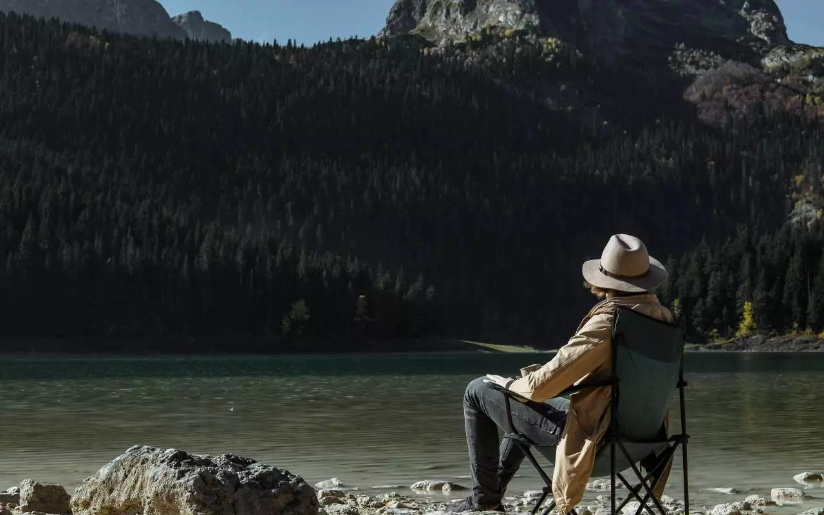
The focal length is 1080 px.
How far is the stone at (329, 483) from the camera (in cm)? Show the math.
Opposite edges: (315, 483), (343, 483)
Physical size ≈ 34.2 cm
Size in pixels = 343 - 315 = 28 px
Depth = focal length * physical size / size in pixels = 1080 * 34.2 / 28 = 1319.1 cm
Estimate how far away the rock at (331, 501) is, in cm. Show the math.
Opposite edges: (319, 501), (341, 499)
Physical size ≈ 23.4 cm
Size in pixels = sqrt((341 - 319)^2 + (501 - 499)^2) = 22 px
Depth = focal length * physical size / size in pixels = 1080 * 23.4 / 22 = 1148.7 cm
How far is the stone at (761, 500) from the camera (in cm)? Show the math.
Opposite edges: (744, 500), (774, 502)
Physical size ≈ 31.7 cm
Size in pixels = sqrt((774 - 744)^2 + (502 - 500)^2) = 30 px
Depth = focal length * physical size / size in pixels = 1080 * 31.7 / 30 = 1141.2 cm
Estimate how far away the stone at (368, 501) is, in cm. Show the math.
Opposite edges: (355, 501), (385, 502)
Physical size ≈ 30.2 cm
Size in pixels = sqrt((385 - 355)^2 + (502 - 501)^2) = 30 px
Depth = focal length * physical size / size in pixels = 1080 * 30.2 / 30 = 1087.2 cm
